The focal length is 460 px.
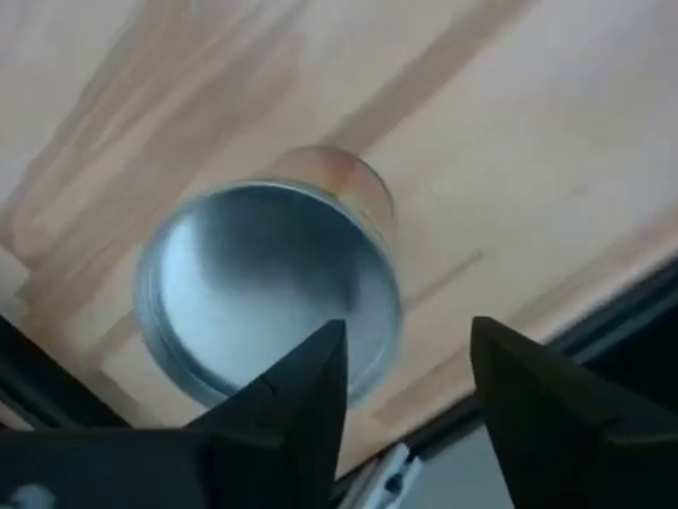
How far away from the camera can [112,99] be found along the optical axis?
0.657ft

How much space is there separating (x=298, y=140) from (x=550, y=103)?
10.9 cm

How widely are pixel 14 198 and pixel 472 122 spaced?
0.685 feet

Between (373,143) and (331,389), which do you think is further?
(373,143)

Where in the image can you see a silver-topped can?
(270, 304)

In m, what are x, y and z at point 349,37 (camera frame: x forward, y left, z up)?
(0.187, -0.005, 0.089)

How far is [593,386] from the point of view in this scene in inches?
2.66

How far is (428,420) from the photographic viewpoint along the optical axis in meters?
0.240

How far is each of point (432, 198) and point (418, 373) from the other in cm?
9.1

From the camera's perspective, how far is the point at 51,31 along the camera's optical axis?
0.193 meters

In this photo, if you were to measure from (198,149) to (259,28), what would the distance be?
5.6 cm

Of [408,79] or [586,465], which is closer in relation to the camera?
[586,465]

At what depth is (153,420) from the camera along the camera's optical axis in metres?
0.250

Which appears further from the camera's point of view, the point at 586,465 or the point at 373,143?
the point at 373,143

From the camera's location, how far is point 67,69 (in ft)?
0.648

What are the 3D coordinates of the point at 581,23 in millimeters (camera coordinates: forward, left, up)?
(180, -99, 94)

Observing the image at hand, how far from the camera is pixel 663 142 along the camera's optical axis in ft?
0.628

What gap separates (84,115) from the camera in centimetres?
20.3
